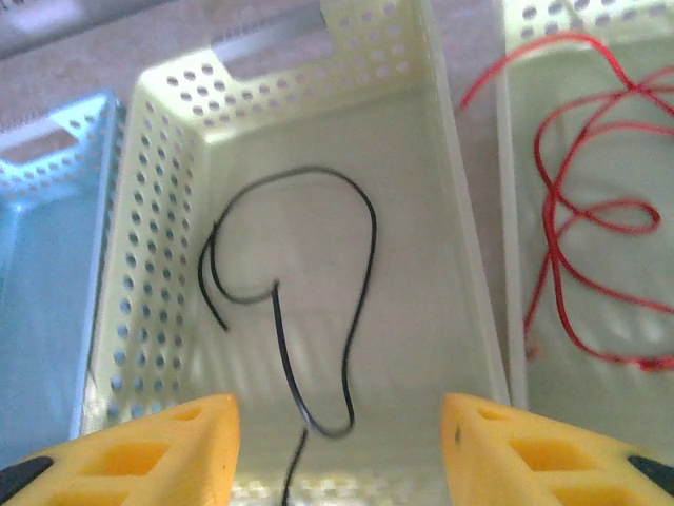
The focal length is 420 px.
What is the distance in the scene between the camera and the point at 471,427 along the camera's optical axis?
0.075m

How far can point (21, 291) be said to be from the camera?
376 mm

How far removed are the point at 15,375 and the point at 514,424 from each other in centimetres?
41.4

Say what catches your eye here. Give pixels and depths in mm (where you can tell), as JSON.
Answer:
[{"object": "pale yellow basket", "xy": [158, 264], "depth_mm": 281}, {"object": "red cable", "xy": [569, 221]}, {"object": "black cable", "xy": [370, 264]}]

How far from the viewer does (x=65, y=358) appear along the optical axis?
33.6cm

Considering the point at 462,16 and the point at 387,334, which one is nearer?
the point at 387,334

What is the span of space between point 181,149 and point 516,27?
258 millimetres

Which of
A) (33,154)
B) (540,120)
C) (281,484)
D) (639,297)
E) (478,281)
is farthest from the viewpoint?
(33,154)

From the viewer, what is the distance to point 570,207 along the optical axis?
24.9 centimetres

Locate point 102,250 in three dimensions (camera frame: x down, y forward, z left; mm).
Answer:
(-4, 251, 143)

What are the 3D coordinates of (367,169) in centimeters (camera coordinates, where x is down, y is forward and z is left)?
(-6.4, 30.3, -2.2)

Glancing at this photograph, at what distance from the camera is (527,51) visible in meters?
0.281

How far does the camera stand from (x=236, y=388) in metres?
0.281

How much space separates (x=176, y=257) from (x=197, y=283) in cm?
2.6

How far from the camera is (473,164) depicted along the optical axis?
281 millimetres

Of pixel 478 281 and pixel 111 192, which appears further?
pixel 111 192

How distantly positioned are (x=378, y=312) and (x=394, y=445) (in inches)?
3.11

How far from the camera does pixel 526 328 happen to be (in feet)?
0.773
